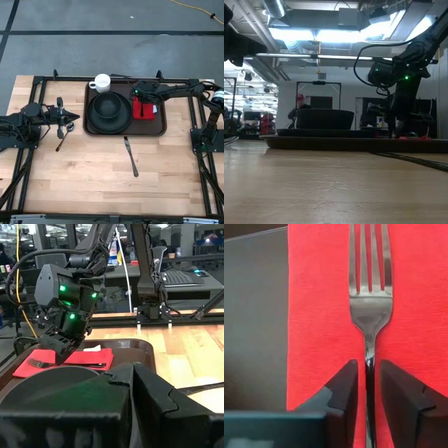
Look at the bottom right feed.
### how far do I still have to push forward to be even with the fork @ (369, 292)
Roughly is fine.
around 2 centimeters

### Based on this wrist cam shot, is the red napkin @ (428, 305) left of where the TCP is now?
no

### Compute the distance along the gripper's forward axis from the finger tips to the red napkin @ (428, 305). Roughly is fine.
around 1 centimeter

